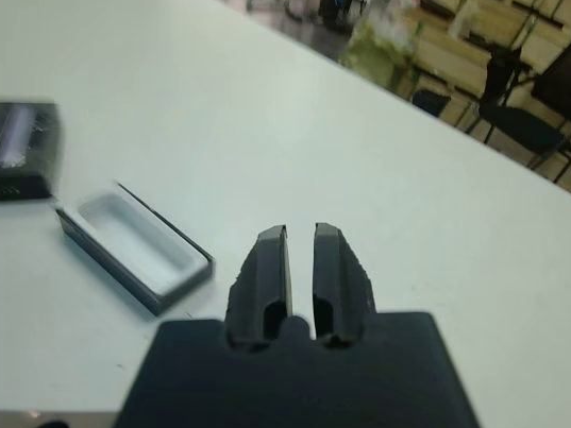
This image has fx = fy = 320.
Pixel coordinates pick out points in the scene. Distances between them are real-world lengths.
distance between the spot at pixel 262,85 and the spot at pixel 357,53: 198.1 cm
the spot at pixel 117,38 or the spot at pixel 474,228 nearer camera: the spot at pixel 474,228
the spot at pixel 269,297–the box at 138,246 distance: 19.4 cm
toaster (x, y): toaster not visible
